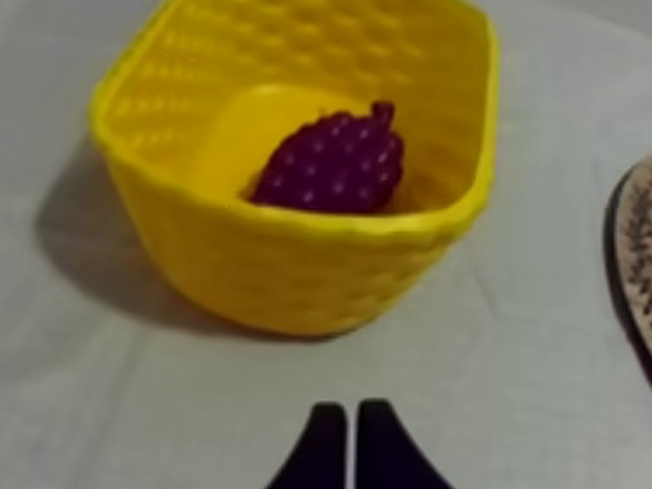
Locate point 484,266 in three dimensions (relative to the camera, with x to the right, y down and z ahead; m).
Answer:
(0.098, 0.013, 0.408)

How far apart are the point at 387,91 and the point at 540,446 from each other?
26.3cm

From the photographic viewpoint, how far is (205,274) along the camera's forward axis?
1.028 ft

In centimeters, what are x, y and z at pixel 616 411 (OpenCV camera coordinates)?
(16.6, 9.5, 35.0)

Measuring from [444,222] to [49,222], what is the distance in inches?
9.55

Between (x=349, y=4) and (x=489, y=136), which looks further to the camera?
(x=349, y=4)

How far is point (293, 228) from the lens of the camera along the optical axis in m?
0.267

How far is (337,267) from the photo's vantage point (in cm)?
28.9

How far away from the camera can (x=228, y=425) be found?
0.318 m

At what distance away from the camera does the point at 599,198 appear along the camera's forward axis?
0.461 metres

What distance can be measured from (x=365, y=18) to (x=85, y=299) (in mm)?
258

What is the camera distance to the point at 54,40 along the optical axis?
19.70 inches

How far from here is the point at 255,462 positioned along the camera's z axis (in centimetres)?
30.8

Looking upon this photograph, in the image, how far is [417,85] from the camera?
0.445 m

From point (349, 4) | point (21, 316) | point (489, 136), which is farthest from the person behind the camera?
point (349, 4)

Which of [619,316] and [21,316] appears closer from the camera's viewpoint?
[21,316]

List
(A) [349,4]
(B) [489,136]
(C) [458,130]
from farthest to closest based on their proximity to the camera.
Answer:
(A) [349,4] → (C) [458,130] → (B) [489,136]

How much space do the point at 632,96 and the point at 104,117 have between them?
47.2cm

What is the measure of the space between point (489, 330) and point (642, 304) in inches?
4.22

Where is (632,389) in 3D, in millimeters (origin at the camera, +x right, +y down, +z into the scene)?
(180, 85, 360)

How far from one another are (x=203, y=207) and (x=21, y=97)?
0.273 meters

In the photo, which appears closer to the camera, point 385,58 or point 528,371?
point 528,371

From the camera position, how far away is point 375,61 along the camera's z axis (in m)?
0.457
